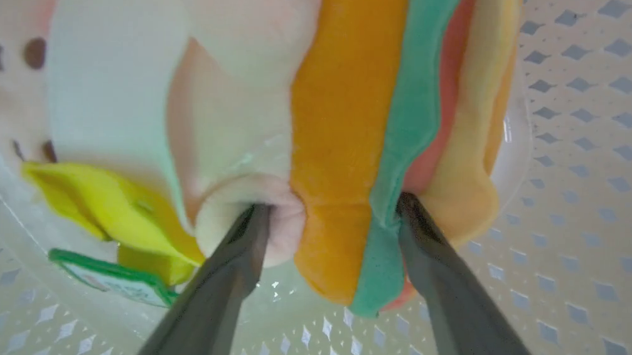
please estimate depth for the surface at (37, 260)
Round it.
6 inches
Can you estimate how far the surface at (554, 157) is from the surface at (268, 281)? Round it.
6 inches
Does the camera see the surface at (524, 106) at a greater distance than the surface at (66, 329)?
no
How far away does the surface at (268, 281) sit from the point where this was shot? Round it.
7 inches
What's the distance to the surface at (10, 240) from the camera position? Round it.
6 inches
